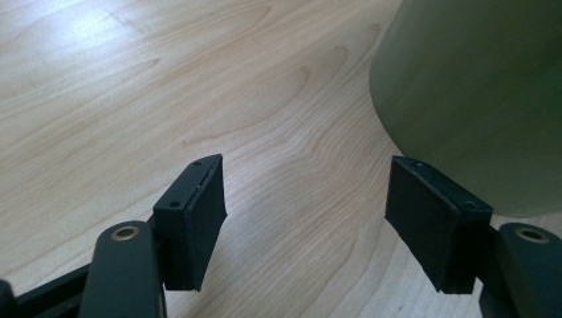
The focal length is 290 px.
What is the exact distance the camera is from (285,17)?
218mm

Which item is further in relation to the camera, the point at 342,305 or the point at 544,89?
the point at 342,305

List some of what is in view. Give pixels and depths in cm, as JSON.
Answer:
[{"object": "bin wall", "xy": [477, 100], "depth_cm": 12.8}]

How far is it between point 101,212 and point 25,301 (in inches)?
3.04

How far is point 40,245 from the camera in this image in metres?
0.12

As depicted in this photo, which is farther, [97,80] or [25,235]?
[97,80]

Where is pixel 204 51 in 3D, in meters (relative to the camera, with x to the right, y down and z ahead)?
(-0.049, -0.070, 0.184)

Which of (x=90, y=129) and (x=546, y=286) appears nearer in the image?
(x=546, y=286)

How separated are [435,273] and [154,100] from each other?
15.3 cm

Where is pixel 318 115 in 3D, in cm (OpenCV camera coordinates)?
(2.3, -2.7, 17.8)

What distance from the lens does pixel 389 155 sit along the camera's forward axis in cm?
17.4

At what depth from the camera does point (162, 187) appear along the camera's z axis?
13.8cm

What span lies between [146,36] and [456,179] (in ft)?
0.67

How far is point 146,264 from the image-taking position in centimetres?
5.7

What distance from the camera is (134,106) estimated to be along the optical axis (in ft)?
0.51

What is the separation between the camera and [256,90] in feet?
0.58

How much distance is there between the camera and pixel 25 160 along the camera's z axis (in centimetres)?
13.0

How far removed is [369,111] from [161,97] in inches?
5.04
